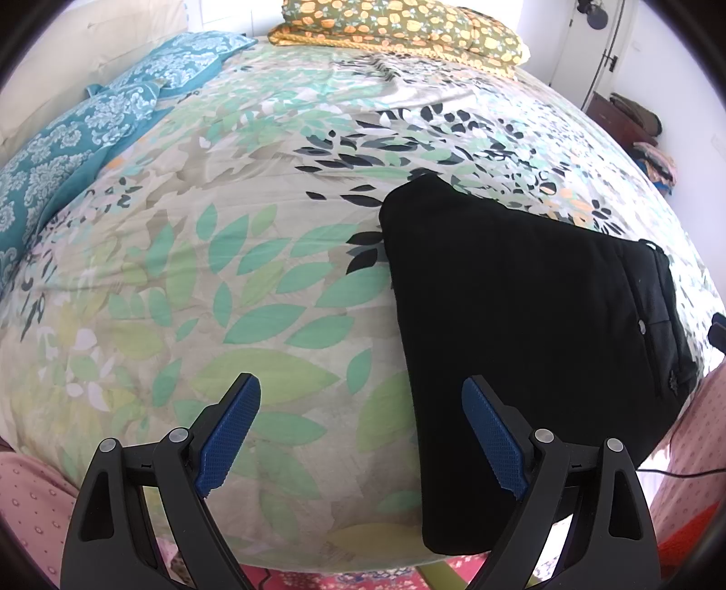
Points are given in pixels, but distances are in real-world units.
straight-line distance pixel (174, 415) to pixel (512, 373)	21.1 cm
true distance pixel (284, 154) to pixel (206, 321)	23.4 cm
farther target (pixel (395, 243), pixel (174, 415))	pixel (395, 243)
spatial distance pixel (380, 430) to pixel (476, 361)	6.8 cm
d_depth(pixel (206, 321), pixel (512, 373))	4.4 cm
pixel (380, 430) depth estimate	15.0 cm
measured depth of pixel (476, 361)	14.4 cm
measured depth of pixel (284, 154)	30.8 cm
